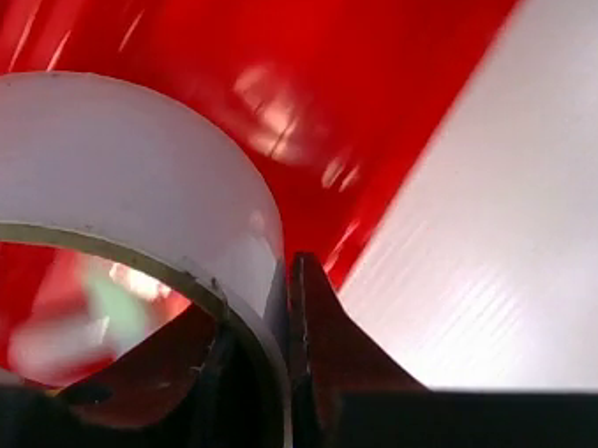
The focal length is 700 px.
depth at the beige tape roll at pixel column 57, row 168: 4.1 inches
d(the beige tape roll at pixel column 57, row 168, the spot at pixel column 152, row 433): 2.8 inches
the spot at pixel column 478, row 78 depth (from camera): 10.8 inches
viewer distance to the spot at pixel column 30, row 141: 4.3 inches
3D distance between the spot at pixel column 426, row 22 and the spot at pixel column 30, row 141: 7.3 inches
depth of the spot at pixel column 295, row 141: 11.1 inches
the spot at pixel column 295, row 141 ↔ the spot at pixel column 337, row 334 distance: 7.5 inches
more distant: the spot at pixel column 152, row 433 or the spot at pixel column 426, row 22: The spot at pixel column 426, row 22
